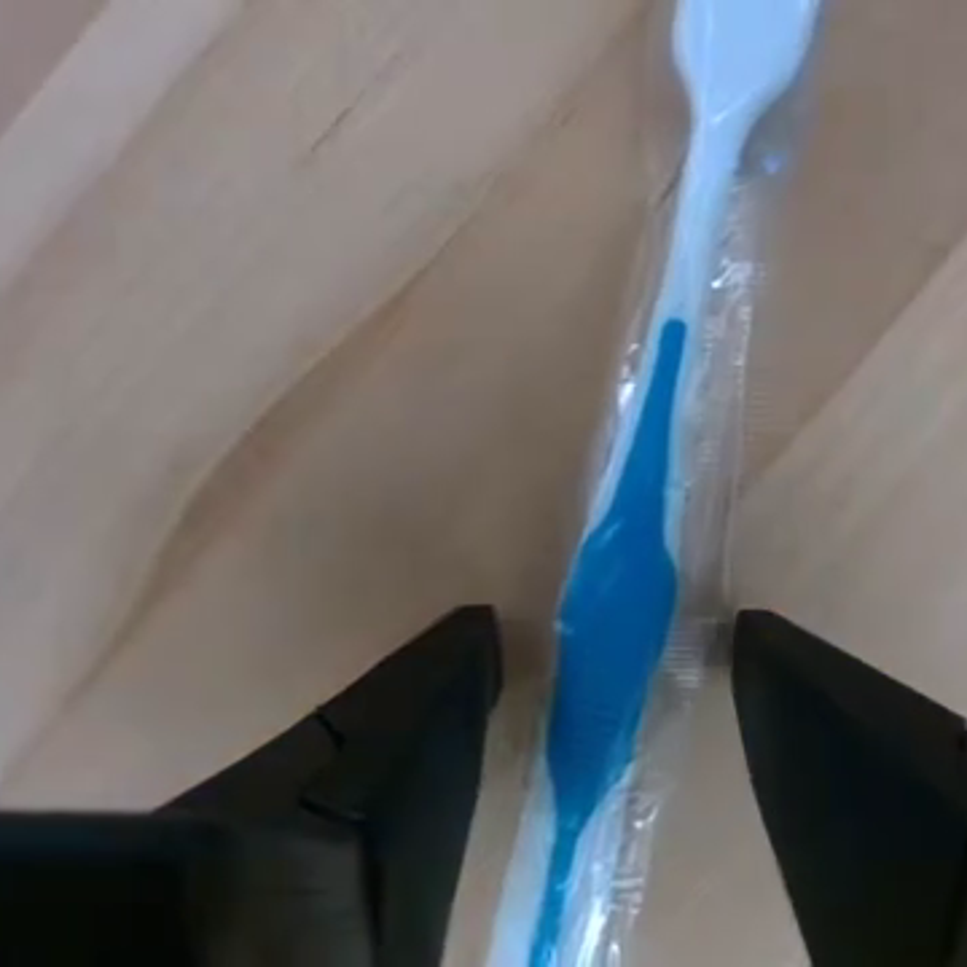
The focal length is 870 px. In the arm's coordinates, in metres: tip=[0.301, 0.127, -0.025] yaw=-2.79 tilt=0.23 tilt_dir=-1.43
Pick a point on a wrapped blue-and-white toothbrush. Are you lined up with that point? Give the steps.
Wrapped blue-and-white toothbrush: pixel (621, 578)
Where the gripper would land: (607, 643)
Offset right in the image ≈ 0.000 m
Offset up in the image ≈ 0.011 m
Image right, in the arm's axes = (cos(yaw), sin(yaw)) = (cos(-2.79), sin(-2.79)) = (-0.939, -0.344)
Image up, in the arm's axes = (-sin(yaw), cos(yaw)) = (0.344, -0.939)
Move = offset right × image right + offset up × image up = 0.000 × (-0.939, -0.344) + 0.011 × (0.344, -0.939) = (0.004, -0.010) m
Goal = tip + move = (0.301, 0.127) + (0.004, -0.010) = (0.305, 0.117) m
Distance to move = √(0.004² + (-0.010)²) = 0.011 m
Lined up (within 0.02 m)? 0.011 < 0.02, so yes
